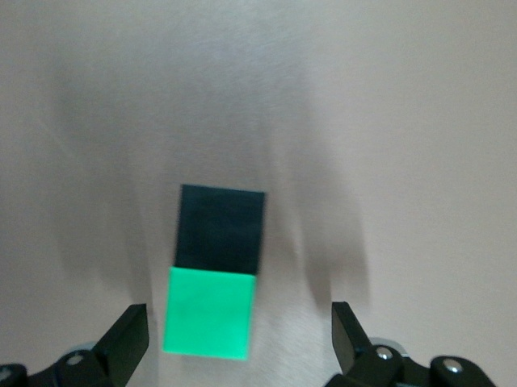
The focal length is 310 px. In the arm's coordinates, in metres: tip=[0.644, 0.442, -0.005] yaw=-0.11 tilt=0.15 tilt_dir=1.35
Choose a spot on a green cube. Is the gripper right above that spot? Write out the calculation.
Green cube: pixel (211, 302)
Spot straight below the gripper: (239, 308)
Gap right in the picture ≈ -0.010 m
Gap up in the picture ≈ 0.015 m
Picture right, in the arm's axes = (cos(yaw), sin(yaw)) = (cos(-0.11), sin(-0.11)) = (0.994, -0.110)
Picture up, in the arm's axes = (-sin(yaw), cos(yaw)) = (0.110, 0.994)
Move = gap right × picture right + gap up × picture up = -0.010 × (0.994, -0.110) + 0.015 × (0.110, 0.994) = (-0.008, 0.016) m
Goal = tip + move = (0.644, 0.442) + (-0.008, 0.016) = (0.636, 0.458) m
Distance to move = √((-0.008)² + 0.016²) = 0.018 m
Lined up (within 0.02 m)? 0.018 < 0.02, so yes
